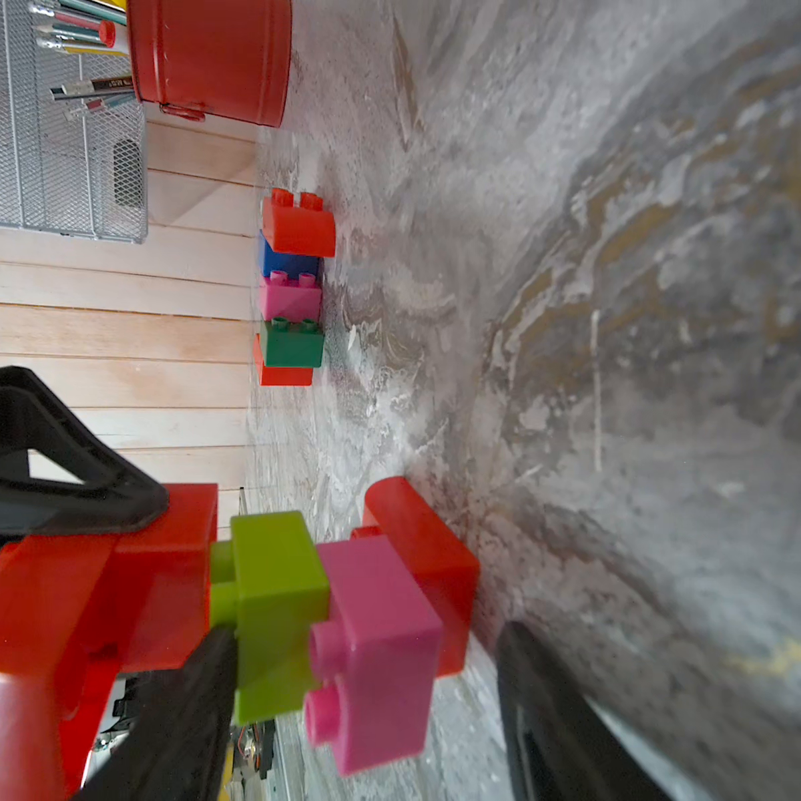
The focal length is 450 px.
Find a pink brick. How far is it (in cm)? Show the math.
Position in the image: (376, 646)
Edges: (309, 651), (437, 662)
Apparent span = sqrt((437 - 309)^2 + (662 - 651)^2) = 128 px
Real span: about 2.7 cm
Depth = focal length * real span / apparent span = 450 * 2.7 / 128 = 9.5 cm
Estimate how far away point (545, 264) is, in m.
0.090
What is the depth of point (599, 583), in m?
0.079
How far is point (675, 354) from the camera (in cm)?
6.5
